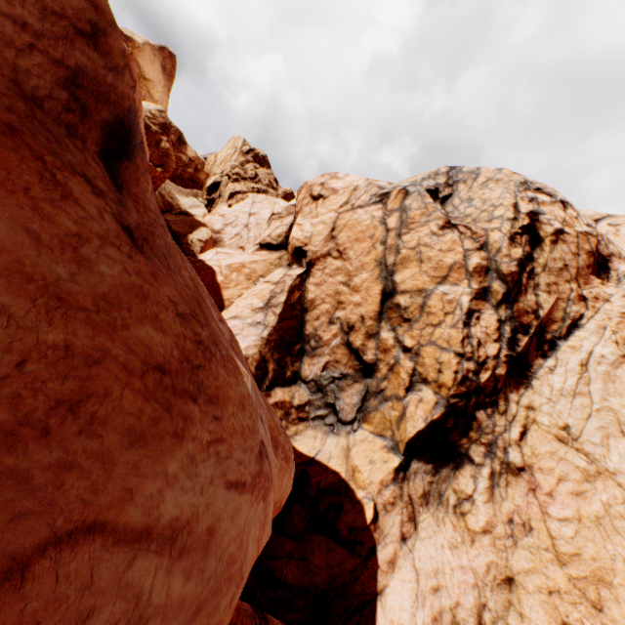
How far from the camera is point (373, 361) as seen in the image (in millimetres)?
17547

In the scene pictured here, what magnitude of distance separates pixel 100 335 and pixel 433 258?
56.4ft

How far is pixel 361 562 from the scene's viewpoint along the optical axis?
11953mm

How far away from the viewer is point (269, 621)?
27.9 feet

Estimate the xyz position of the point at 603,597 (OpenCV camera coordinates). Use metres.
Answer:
(11.25, 11.02, 12.10)

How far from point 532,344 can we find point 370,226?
11.1m

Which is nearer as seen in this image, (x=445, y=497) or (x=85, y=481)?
(x=85, y=481)

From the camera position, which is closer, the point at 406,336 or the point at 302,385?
the point at 406,336

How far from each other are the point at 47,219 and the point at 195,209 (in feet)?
158

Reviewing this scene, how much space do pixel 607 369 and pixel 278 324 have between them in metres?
17.5

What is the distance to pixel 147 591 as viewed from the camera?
1.68 meters

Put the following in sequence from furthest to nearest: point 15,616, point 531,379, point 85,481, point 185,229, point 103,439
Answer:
point 185,229 → point 531,379 → point 103,439 → point 85,481 → point 15,616

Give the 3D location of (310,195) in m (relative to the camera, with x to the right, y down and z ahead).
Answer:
(-0.19, -9.00, 24.09)

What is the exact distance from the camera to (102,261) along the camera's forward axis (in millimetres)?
2225

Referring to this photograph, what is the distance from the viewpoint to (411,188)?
18.4m

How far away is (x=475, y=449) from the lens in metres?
15.1

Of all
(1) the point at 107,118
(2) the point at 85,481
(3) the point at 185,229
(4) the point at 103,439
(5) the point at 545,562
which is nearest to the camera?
(2) the point at 85,481

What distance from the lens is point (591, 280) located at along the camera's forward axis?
58.1 feet

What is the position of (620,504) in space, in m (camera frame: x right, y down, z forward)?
(13.50, 8.41, 13.70)

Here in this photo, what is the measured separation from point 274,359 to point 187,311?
615 inches

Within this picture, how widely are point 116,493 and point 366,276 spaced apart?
17.6m

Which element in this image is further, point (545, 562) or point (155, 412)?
point (545, 562)

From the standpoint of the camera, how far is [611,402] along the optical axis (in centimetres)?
1544
